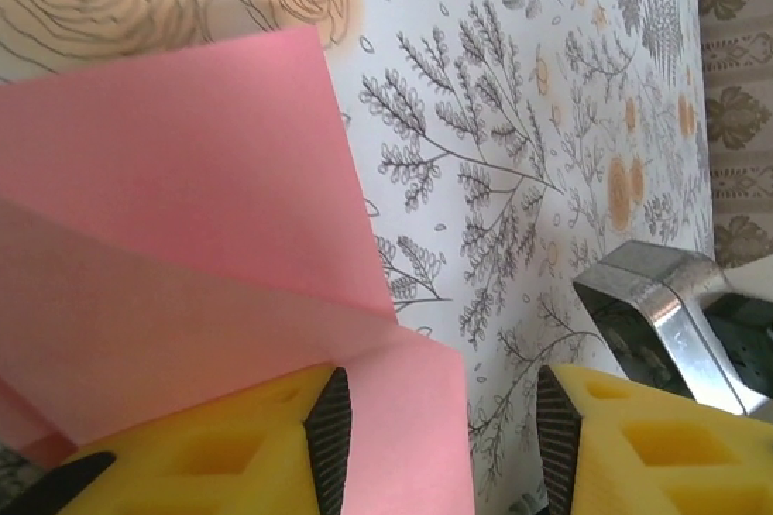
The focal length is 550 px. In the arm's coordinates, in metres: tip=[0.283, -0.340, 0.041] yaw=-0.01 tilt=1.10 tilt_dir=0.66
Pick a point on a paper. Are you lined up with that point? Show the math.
Paper: pixel (155, 186)
Spot straight below the gripper: (376, 379)
Gap right in the image ≈ -0.044 m
Gap up in the image ≈ 0.032 m
Image right, in the arm's axes = (cos(yaw), sin(yaw)) = (cos(-0.01), sin(-0.01)) = (1.000, -0.010)
Image up, in the arm's axes = (-sin(yaw), cos(yaw)) = (0.010, 1.000)
Move = gap right · image right + gap up · image up = -0.044 · (1.000, -0.010) + 0.032 · (0.010, 1.000) = (-0.044, 0.032) m
New position = tip + move = (0.283, -0.340) + (-0.044, 0.032) = (0.239, -0.308) m
Length of the move = √((-0.044)² + 0.032²) = 0.054 m
Lined up (within 0.02 m)? 0.054 ≥ 0.02, so no
